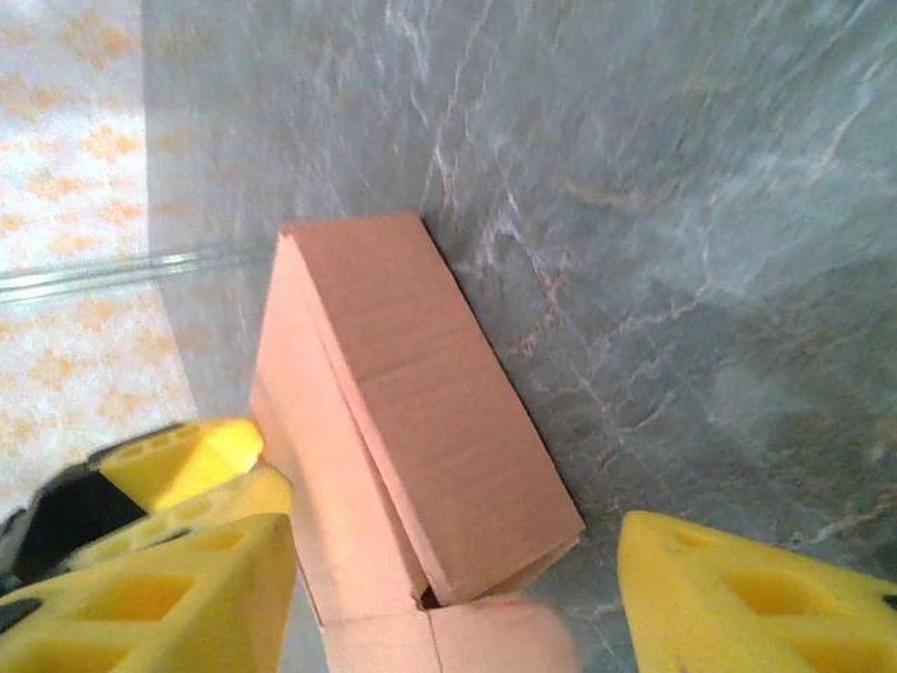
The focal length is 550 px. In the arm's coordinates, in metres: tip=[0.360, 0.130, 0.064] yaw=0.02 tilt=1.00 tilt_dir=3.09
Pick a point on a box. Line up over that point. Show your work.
Box: at (394, 421)
Spot straight below the gripper: (640, 450)
Offset right in the picture ≈ -0.041 m
Offset up in the picture ≈ -0.001 m
Picture right, in the arm's axes = (cos(yaw), sin(yaw)) = (cos(0.02), sin(0.02)) = (1.000, 0.020)
Picture up, in the arm's axes = (-sin(yaw), cos(yaw)) = (-0.020, 1.000)
Move = offset right × picture right + offset up × picture up = -0.041 × (1.000, 0.020) + (-0.001) × (-0.020, 1.000) = (-0.041, -0.002) m
Target = tip + move = (0.360, 0.130) + (-0.041, -0.002) = (0.319, 0.128) m
Length of the move = √((-0.041)² + (-0.002)²) = 0.041 m
Lined up before moving (within 0.02 m)? 0.041 ≥ 0.02, so no
